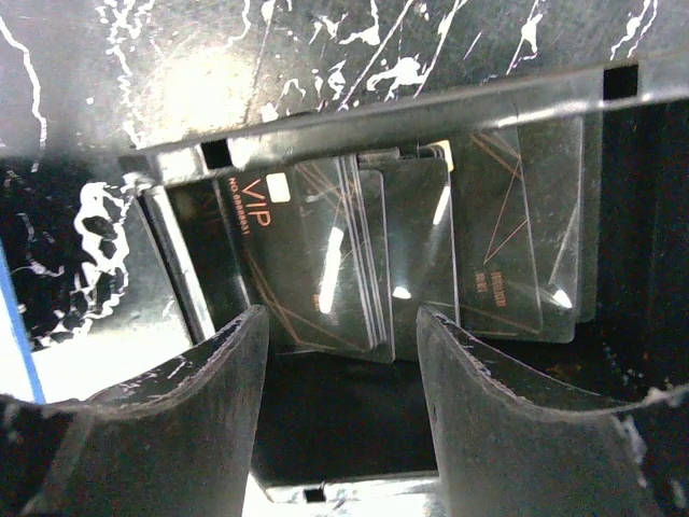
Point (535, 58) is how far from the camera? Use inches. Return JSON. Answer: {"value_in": 6.1}
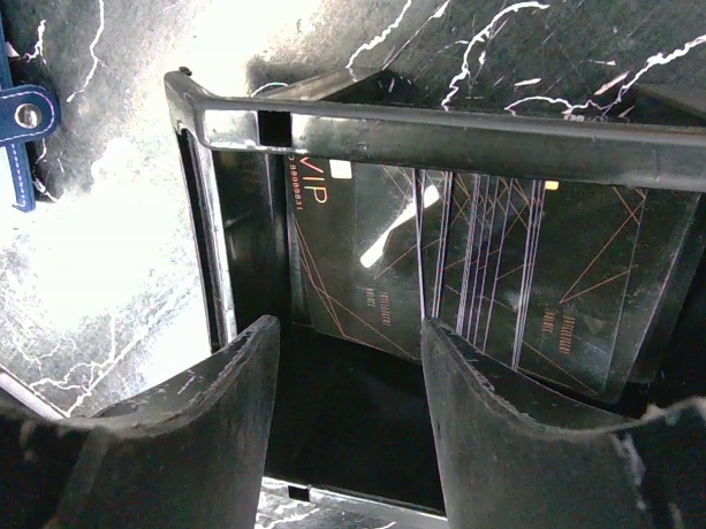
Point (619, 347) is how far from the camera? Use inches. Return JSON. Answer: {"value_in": 5.5}
